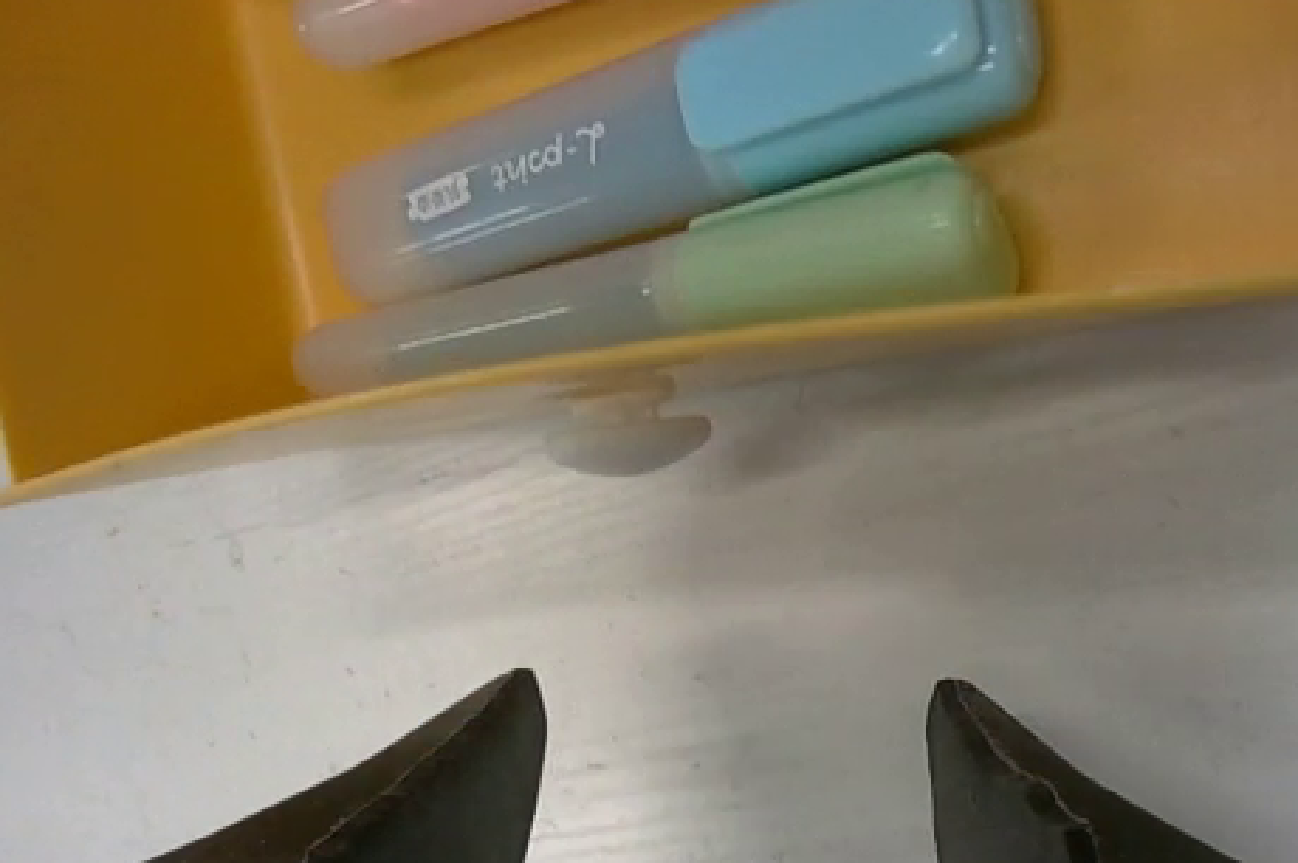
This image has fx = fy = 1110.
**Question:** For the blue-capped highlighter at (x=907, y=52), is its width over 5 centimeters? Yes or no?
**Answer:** no

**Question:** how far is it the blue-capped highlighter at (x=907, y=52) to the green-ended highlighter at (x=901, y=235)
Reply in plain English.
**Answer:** Close to 2.1 centimeters.

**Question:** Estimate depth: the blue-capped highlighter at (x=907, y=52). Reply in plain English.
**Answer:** The depth is 13.1 centimeters.

